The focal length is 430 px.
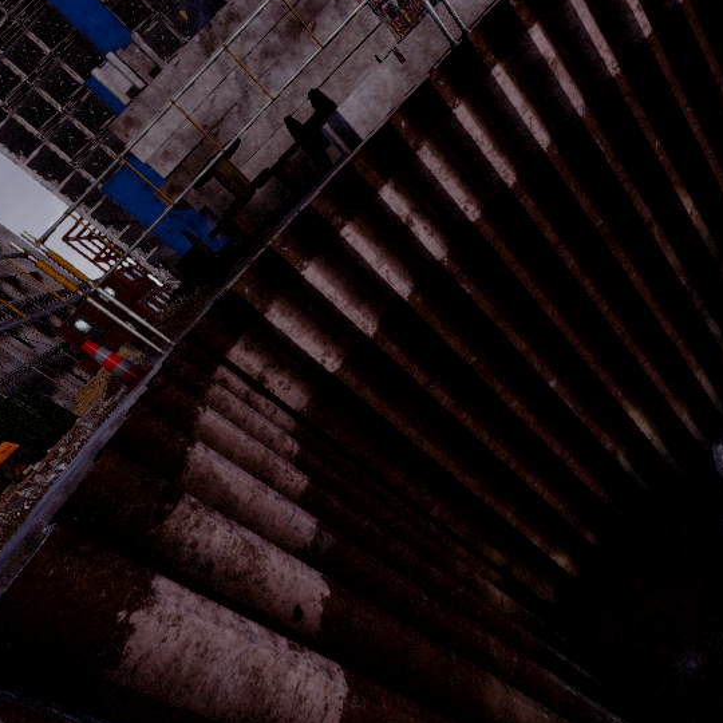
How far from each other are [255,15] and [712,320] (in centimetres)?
601

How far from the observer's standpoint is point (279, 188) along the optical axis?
652cm

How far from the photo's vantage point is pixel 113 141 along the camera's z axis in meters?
54.7

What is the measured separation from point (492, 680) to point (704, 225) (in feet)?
17.0

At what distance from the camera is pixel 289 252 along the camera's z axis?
3.76m

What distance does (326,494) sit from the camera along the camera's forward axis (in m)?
3.21

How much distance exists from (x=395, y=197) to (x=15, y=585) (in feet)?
11.7

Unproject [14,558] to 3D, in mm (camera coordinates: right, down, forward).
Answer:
(-1199, 679, 1598)

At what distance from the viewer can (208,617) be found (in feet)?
5.01

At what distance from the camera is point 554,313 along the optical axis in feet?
14.9

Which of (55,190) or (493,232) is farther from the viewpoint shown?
(55,190)

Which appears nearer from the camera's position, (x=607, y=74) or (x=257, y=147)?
(x=607, y=74)

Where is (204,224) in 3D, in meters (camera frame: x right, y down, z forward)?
(-20.25, -17.98, 56.18)

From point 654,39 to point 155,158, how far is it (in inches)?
241

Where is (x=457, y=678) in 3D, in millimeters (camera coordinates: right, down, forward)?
(564, 1829, 2544)

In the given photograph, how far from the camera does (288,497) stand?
3.00 metres

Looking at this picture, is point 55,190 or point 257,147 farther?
point 55,190

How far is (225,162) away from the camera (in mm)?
5524

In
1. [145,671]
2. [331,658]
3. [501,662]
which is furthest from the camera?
[501,662]

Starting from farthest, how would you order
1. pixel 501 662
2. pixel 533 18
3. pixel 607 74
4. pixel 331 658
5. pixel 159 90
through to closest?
pixel 159 90
pixel 607 74
pixel 533 18
pixel 501 662
pixel 331 658

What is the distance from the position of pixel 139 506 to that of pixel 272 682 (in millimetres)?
819

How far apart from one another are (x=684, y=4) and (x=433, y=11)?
260 centimetres

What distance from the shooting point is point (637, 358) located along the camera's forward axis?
16.4 feet
